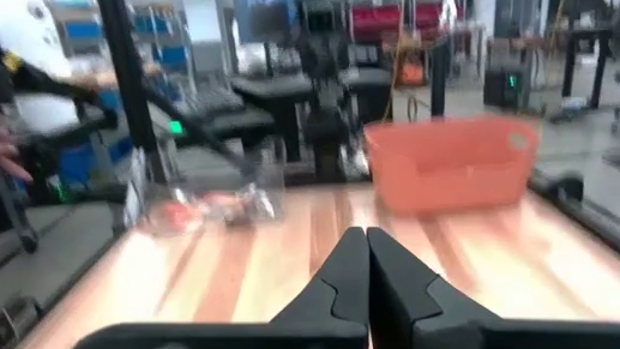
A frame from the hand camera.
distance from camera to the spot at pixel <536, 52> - 447 cm.
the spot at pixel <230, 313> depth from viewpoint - 45 cm.
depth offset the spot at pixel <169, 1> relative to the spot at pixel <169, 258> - 318 cm.
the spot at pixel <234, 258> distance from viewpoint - 56 cm.
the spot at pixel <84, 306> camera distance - 49 cm.
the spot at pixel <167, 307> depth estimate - 47 cm.
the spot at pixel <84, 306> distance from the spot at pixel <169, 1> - 388 cm.
